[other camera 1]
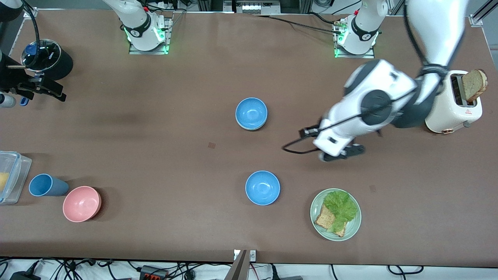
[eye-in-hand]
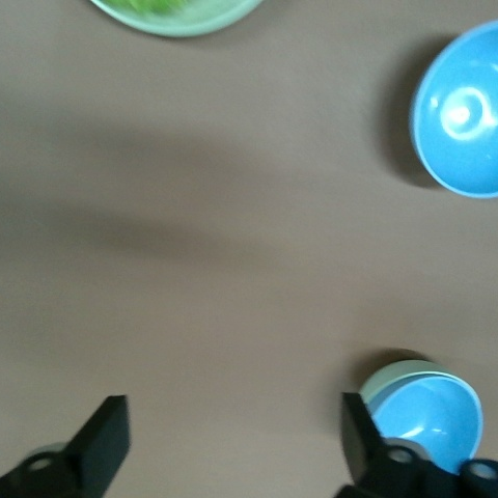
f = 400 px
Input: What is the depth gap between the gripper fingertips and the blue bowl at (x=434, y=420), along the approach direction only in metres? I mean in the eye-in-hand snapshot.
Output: 0.283 metres
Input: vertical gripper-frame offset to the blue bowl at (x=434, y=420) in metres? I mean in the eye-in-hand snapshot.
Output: down: 0.156 metres
